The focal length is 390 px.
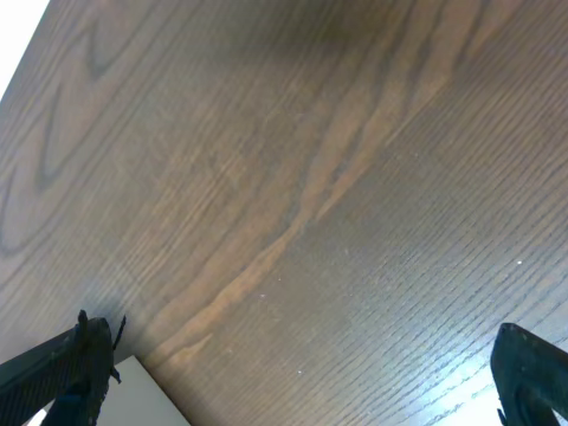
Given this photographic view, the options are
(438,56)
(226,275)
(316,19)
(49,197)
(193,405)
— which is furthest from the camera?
(49,197)

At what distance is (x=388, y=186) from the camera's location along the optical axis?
0.267 metres

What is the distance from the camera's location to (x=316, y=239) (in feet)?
0.961

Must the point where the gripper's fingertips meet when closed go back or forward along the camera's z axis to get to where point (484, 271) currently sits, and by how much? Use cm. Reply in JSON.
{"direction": "forward", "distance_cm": 15.0}

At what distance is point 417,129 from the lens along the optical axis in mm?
256

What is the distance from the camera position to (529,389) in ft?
0.259

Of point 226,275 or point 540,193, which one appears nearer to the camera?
point 540,193

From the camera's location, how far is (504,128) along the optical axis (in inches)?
9.22

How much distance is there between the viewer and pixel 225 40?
0.311m

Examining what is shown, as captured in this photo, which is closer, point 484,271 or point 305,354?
point 484,271

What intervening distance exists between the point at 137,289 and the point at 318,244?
0.190m

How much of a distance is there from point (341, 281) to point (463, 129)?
0.136 m

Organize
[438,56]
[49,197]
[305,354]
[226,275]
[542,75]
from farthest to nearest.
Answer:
[49,197]
[226,275]
[305,354]
[438,56]
[542,75]

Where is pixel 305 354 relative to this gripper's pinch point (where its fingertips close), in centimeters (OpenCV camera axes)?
(1.3, 7.8, 20.9)

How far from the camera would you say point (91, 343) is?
0.089 m

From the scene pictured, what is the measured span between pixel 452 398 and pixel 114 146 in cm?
35.5

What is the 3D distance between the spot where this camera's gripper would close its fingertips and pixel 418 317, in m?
0.197

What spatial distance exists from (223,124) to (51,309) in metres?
0.289

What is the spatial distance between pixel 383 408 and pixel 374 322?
0.214 ft

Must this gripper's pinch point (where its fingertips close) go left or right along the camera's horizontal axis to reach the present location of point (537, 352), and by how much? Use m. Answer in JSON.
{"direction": "right", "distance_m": 0.048}

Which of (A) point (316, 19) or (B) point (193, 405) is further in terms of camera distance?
(B) point (193, 405)

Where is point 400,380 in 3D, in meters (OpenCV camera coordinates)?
(0.085, 0.121, 0.274)

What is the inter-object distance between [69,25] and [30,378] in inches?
16.19

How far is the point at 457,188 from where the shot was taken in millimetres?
248

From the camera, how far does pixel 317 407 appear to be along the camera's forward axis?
30.4cm

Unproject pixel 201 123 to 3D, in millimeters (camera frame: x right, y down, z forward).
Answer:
(-69, -75, 327)

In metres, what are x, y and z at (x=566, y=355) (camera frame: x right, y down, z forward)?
(0.056, 0.028, 0.072)
